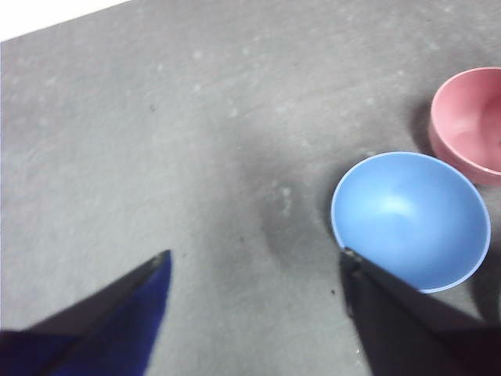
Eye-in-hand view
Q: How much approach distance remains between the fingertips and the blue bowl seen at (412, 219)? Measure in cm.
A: That'd be 26.3cm.
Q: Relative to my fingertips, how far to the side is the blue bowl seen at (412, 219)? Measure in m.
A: 0.182m to the right.
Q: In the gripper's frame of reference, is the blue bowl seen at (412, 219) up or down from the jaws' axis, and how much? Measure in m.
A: Go 0.108m down.
